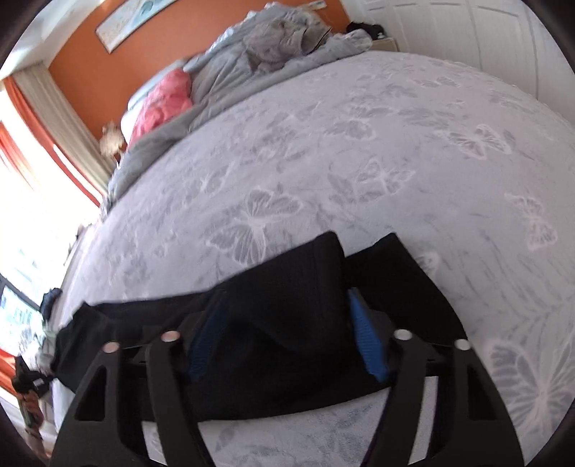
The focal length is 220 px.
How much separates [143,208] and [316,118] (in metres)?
0.538

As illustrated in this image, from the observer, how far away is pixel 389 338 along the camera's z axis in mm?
69

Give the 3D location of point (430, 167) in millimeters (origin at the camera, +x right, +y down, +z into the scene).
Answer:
(173, -79, 216)

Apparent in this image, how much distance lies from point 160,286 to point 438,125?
0.501 m

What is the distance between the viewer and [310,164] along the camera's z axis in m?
0.319

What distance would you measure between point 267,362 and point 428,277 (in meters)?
0.144

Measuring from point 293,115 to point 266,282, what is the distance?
44.7 cm

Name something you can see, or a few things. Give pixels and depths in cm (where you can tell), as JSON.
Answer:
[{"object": "pants", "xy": [395, 272], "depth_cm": 16.1}, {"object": "bright window", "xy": [21, 223]}]

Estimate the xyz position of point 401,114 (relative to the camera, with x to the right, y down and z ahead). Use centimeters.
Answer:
(20.4, -21.1, 31.1)

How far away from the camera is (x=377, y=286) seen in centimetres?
16.2

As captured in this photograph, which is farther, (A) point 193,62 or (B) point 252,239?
(A) point 193,62

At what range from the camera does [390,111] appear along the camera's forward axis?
1.084 feet

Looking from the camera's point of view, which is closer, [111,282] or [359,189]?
[359,189]

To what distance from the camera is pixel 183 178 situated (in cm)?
53.2

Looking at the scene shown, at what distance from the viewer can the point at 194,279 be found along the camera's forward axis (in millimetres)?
269

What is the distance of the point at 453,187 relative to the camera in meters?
0.187

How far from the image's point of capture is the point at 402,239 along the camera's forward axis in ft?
0.608

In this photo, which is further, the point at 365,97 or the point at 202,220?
the point at 365,97
